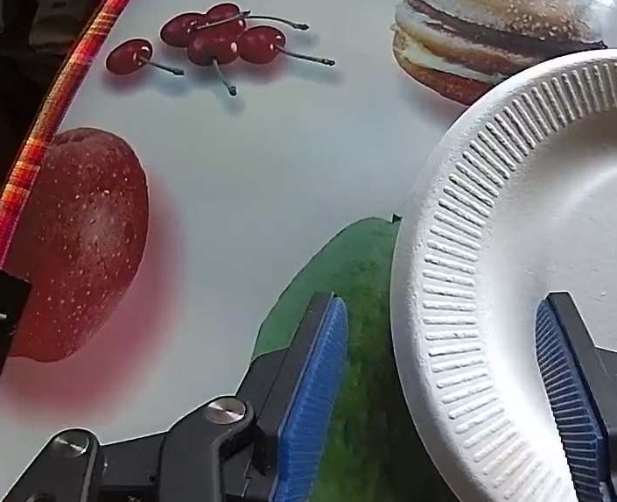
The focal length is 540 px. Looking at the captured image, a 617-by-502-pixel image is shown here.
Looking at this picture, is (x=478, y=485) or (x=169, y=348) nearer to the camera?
(x=478, y=485)

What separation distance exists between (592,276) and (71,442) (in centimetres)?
14.1

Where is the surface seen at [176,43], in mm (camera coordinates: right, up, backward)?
(-53, 75, -189)

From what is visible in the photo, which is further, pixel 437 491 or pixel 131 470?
pixel 437 491

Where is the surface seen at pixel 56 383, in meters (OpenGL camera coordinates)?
(-0.078, -0.041, -0.148)

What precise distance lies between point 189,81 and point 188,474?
14.5 cm

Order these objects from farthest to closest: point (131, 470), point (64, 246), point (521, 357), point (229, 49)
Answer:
point (229, 49) > point (64, 246) > point (521, 357) > point (131, 470)

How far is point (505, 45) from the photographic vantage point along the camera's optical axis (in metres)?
0.19

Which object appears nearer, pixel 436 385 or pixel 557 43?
pixel 436 385

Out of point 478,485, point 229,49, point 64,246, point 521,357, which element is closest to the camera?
point 478,485

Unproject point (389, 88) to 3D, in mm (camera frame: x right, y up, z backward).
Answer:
(28, 57, -182)

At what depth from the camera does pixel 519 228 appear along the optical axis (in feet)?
0.49

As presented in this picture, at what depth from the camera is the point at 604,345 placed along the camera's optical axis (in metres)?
0.14

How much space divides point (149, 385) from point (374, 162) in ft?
0.32

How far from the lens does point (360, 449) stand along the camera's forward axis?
141 millimetres

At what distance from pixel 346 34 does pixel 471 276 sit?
10.4cm

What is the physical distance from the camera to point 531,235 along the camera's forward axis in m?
0.15

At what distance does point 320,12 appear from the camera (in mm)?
194

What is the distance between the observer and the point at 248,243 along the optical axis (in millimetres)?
162

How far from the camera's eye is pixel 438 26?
7.60 inches

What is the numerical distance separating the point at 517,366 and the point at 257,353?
73 millimetres

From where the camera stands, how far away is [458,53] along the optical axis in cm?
18.9

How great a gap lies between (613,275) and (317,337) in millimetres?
95
